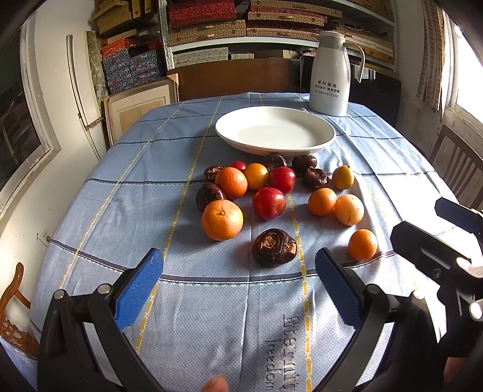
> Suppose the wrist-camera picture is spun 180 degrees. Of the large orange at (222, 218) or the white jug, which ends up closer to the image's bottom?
The white jug
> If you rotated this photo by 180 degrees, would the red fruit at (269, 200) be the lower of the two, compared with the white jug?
No
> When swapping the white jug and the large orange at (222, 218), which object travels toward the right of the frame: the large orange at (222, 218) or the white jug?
The large orange
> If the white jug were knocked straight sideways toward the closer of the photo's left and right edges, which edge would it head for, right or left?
Right
